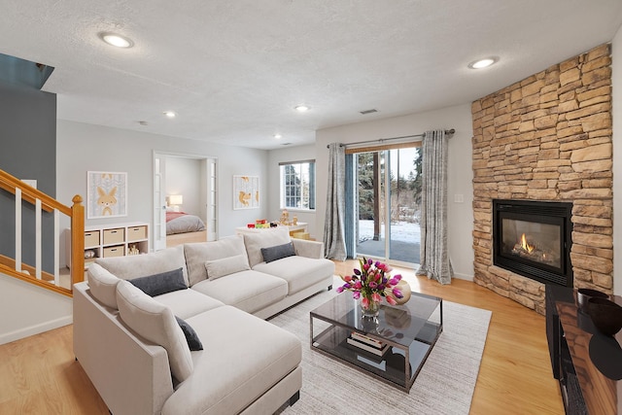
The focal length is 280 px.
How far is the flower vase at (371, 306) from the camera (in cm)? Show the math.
Opposite edges: (360, 305), (380, 305)
Real size ≈ 16.2 cm
Size in pixels = 380 - 360 = 20 px
Distance from the camera = focal length * real size / size in pixels = 280 * 16.2 / 20 = 226.8 cm
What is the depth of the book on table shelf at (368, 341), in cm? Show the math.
Opposite edges: (350, 334), (384, 347)
Real size ≈ 27.7 cm
Size in pixels = sqrt((384 - 350)^2 + (347 - 334)^2) = 36 px
Distance from the camera = focal length * real size / size in pixels = 280 * 27.7 / 36 = 215.4 cm
